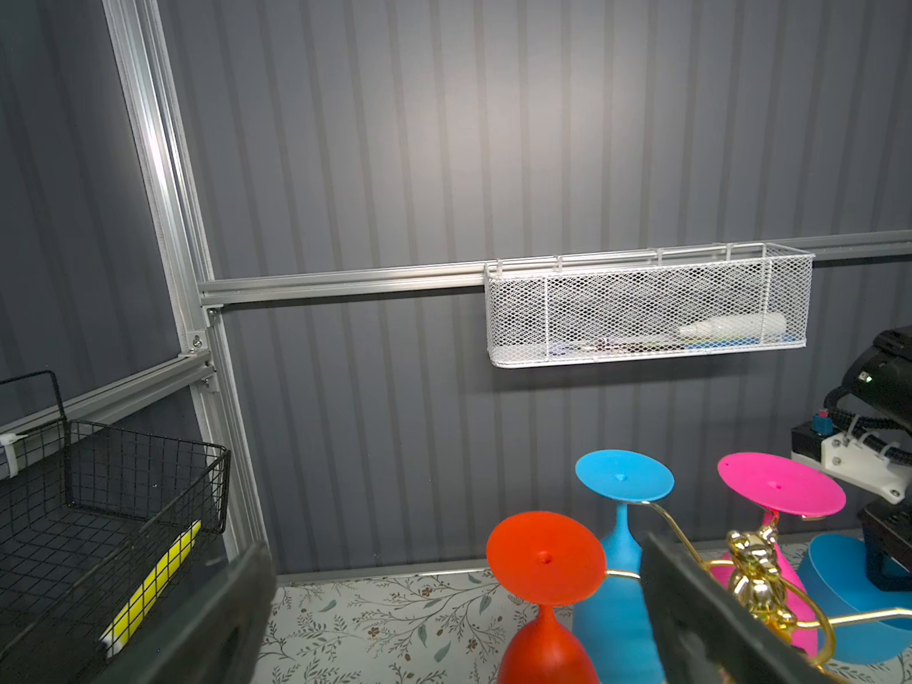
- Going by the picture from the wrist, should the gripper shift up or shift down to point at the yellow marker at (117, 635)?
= down
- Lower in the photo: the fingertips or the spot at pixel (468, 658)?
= the spot at pixel (468, 658)
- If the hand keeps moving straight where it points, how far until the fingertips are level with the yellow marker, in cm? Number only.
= 9
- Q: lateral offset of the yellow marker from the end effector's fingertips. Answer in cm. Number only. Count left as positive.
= 23
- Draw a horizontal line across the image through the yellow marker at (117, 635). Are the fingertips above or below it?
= above
